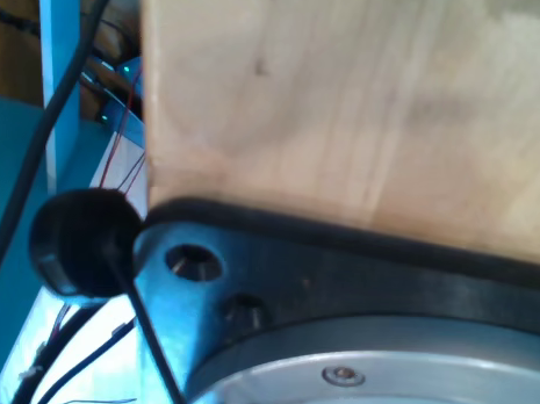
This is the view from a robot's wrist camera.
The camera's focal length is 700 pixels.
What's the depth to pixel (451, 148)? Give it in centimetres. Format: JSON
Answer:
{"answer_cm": 11.9}
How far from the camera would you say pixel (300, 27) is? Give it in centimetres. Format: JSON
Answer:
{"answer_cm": 10.7}
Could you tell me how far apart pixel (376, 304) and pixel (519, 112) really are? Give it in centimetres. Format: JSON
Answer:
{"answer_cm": 4.7}
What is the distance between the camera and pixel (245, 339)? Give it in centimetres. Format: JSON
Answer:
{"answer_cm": 14.7}
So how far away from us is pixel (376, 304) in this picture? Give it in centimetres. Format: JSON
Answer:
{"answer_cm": 14.0}
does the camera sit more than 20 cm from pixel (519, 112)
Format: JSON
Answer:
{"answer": false}
